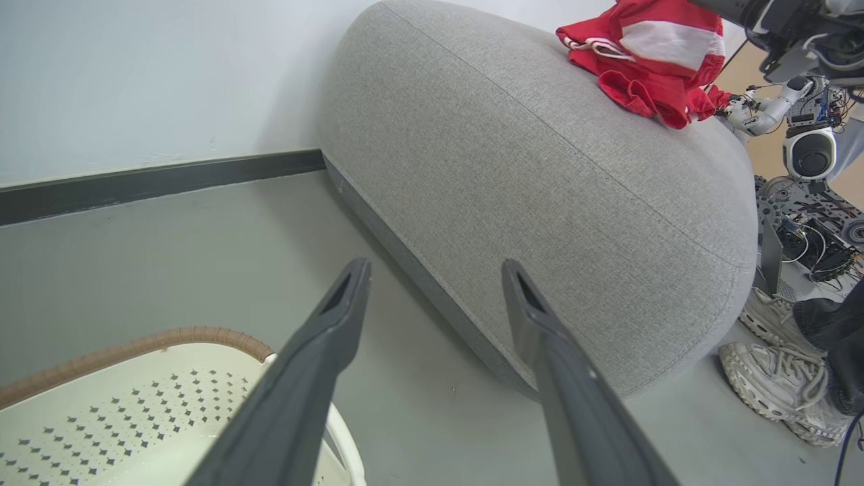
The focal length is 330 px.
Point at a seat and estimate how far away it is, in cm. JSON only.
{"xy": [540, 169], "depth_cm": 30.4}
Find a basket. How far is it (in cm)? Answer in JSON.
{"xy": [136, 406], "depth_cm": 24.6}
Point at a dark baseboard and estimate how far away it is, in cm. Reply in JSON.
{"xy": [168, 179], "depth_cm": 45.3}
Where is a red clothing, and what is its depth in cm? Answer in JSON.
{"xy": [649, 61], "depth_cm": 34.8}
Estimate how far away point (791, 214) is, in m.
1.255
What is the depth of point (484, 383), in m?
0.489
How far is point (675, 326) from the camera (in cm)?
27.6
